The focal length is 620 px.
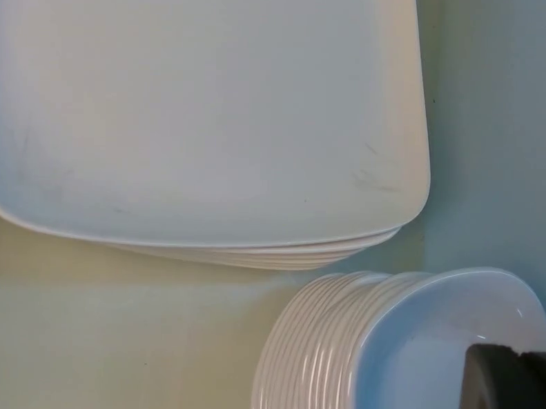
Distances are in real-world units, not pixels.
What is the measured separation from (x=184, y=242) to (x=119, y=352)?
0.288ft

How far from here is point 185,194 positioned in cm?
30.1

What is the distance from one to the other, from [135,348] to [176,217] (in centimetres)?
8.8

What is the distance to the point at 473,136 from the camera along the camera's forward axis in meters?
0.419

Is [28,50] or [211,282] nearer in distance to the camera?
[28,50]

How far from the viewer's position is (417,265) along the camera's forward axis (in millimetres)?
430

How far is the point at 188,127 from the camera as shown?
0.310m

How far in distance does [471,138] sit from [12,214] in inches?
11.61

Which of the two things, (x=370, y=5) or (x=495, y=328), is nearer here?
(x=495, y=328)

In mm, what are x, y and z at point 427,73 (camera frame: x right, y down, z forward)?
(114, -97, 463)

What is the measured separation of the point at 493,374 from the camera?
4.45 inches

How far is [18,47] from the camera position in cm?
28.1

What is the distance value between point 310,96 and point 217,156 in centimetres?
6.6

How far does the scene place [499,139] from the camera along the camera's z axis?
1.298 feet

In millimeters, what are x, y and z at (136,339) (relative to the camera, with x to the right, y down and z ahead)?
(-74, 73, 336)

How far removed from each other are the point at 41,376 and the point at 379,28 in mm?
263

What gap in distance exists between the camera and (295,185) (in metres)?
0.328

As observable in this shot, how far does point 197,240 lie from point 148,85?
8.0 cm

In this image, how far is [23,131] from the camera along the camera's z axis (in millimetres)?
274

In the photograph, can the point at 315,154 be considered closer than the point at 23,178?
No

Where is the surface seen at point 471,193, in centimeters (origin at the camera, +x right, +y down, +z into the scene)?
(13.0, -0.7, 40.8)
